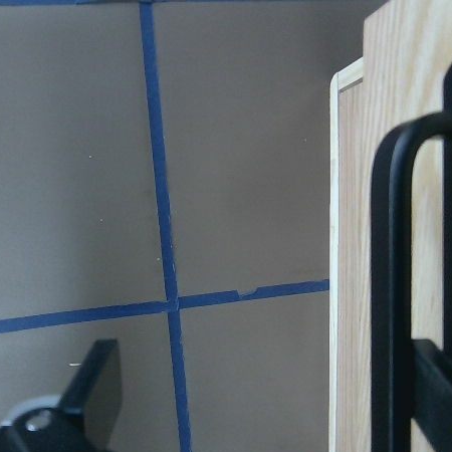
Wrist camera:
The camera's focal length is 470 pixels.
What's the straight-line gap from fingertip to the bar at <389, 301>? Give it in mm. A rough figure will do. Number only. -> 47
